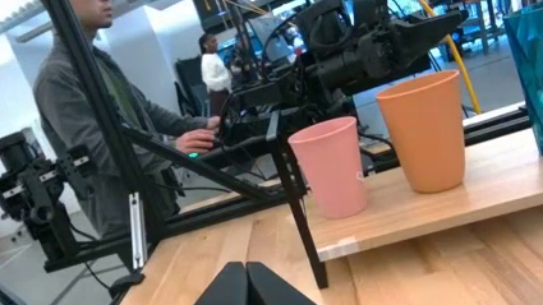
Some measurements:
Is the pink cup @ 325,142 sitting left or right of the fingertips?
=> right
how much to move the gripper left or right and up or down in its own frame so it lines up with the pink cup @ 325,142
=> 4.6 in right, 1.5 in down.
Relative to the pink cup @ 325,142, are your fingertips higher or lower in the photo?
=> Lower.
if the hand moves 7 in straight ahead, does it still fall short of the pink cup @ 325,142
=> Yes.
